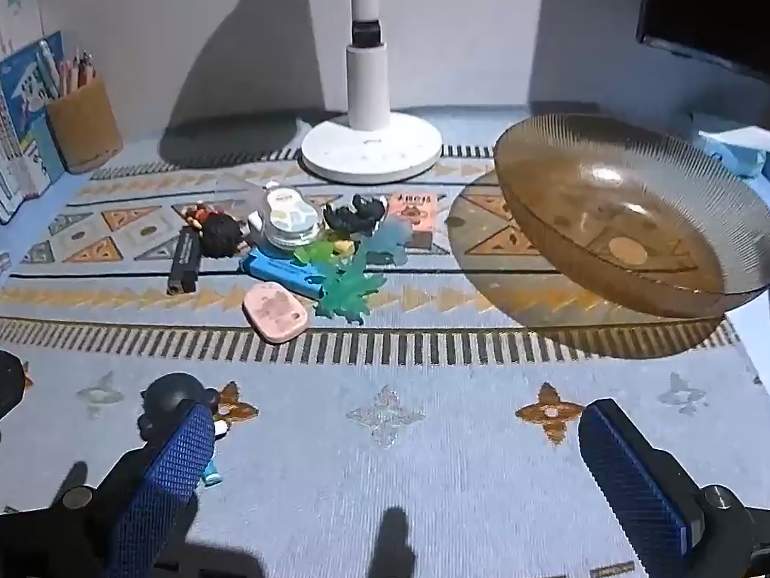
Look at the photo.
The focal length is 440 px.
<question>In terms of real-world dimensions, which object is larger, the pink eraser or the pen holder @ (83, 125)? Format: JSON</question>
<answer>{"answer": "pen holder"}</answer>
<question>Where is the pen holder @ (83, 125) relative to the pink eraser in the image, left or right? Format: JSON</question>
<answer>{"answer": "left"}</answer>
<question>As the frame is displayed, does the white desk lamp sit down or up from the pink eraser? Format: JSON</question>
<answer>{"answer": "up"}</answer>
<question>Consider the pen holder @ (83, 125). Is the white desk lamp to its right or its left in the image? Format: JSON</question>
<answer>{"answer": "right"}</answer>
